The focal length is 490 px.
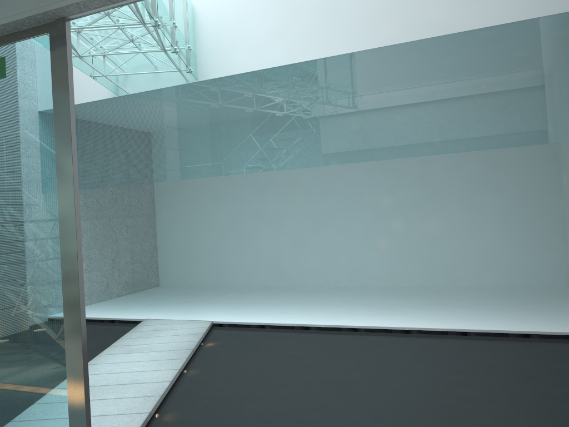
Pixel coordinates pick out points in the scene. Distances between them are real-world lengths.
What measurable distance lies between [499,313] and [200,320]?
3131 mm

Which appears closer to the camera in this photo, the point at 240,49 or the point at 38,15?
the point at 38,15

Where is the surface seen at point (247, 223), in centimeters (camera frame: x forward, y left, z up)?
(780, 59, -42)

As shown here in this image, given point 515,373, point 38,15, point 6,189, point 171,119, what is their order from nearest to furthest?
point 38,15 → point 6,189 → point 515,373 → point 171,119

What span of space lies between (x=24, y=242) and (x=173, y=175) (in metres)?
3.41

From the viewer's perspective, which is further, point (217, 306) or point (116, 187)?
point (116, 187)

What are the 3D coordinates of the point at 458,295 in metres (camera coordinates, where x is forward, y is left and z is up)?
(5.94, -2.10, -1.19)

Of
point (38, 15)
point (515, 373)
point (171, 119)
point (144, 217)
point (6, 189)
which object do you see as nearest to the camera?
point (38, 15)

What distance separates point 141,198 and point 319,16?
4625 mm

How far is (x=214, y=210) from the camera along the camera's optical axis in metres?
8.03

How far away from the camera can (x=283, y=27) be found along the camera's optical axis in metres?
5.07

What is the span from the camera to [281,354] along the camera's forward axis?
4.16 m

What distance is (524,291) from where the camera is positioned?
595cm

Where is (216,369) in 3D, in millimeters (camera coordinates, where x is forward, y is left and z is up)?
(3881, 536, -1363)

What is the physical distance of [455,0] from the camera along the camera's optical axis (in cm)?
442

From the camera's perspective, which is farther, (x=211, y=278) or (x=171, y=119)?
(x=211, y=278)

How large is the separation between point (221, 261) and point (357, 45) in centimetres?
442

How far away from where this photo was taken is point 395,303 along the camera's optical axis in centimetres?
572

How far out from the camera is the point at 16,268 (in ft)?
7.34

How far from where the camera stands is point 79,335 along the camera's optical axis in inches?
82.0

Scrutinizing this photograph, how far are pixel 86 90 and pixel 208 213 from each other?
9.22ft

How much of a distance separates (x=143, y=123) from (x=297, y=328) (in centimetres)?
293

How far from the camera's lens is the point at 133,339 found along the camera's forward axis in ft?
15.6
